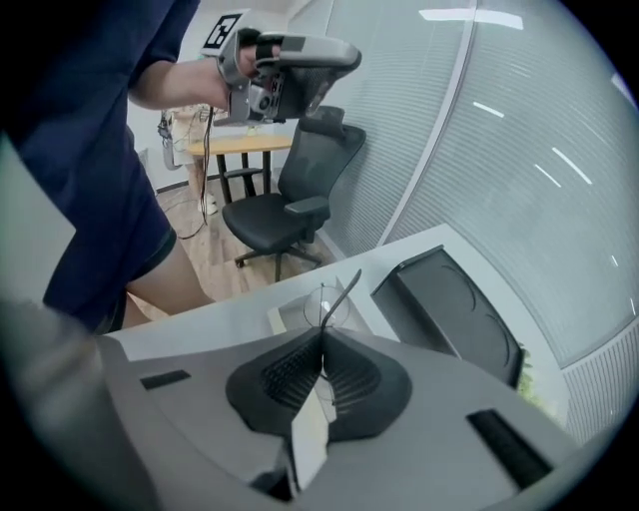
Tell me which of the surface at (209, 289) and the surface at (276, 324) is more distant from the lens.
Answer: My answer is the surface at (209, 289).
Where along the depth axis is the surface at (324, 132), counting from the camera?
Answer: The surface at (324, 132) sits about 735 mm away.
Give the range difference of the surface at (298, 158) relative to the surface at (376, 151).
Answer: 204 mm behind.
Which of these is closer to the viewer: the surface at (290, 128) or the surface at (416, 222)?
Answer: The nearer one is the surface at (416, 222).
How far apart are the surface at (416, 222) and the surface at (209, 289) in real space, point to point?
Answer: That's roughly 1465 mm.
